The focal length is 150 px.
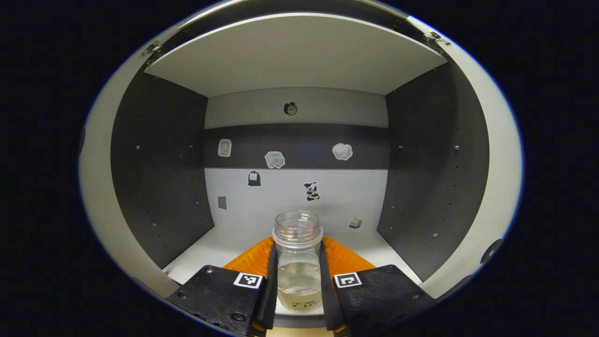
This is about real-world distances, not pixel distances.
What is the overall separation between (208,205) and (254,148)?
9.14 inches

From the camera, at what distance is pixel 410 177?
24.2cm

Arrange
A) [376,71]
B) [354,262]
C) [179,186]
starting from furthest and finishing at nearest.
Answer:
[179,186], [376,71], [354,262]

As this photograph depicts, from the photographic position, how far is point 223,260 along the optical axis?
0.792ft

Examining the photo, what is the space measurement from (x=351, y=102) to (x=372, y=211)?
0.322m

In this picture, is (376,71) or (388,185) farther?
(388,185)

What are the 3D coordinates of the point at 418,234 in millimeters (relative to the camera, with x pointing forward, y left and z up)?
(186, -220, -133)

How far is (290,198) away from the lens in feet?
1.158

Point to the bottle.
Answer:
(299, 267)

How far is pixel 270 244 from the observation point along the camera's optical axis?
0.124 m

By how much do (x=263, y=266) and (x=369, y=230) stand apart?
0.381 meters

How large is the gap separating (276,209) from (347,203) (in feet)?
0.582

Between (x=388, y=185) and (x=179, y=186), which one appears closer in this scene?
(x=179, y=186)

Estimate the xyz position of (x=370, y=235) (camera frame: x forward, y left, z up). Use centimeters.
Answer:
(35.2, -20.0, -20.4)

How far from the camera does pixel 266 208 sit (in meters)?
0.360

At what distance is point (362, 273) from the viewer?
6.5 centimetres

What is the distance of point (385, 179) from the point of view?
0.338 meters

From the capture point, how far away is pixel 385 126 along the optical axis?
0.317m
